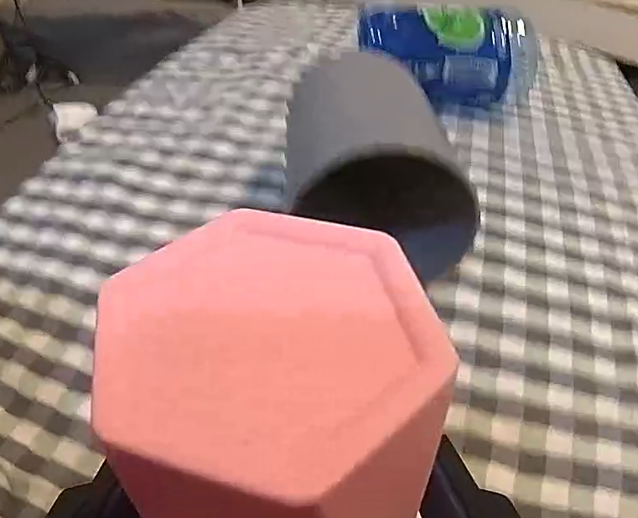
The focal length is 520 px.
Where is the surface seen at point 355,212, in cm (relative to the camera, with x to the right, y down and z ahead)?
(1.6, -2.0, 22.5)

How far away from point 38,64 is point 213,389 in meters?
1.052

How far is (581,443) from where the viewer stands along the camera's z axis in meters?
0.156

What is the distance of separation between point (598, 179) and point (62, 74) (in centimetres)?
93.1

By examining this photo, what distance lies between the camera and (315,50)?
402 millimetres

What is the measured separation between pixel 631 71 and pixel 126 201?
170.0 centimetres

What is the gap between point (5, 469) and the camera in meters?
0.145

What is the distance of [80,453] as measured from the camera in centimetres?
15.3

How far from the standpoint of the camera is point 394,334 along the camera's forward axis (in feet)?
0.221

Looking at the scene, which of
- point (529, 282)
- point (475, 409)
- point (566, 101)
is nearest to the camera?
point (475, 409)

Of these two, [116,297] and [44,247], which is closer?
[116,297]

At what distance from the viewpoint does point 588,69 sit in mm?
412

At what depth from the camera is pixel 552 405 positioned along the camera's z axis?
168mm

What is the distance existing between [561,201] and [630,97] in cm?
21.0

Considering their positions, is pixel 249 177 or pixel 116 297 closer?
pixel 116 297

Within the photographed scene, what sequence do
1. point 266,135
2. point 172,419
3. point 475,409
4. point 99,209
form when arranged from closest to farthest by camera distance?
1. point 172,419
2. point 475,409
3. point 99,209
4. point 266,135

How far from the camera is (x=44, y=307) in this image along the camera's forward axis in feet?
0.659

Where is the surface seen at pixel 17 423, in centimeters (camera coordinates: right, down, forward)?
(-11.0, 5.9, 15.9)

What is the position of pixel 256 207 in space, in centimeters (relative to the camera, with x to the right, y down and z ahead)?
(-3.0, -2.5, 24.8)

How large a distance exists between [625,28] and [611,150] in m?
1.179

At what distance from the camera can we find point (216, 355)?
64 millimetres

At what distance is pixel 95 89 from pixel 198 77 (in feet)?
1.938

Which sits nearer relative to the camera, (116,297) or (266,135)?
(116,297)
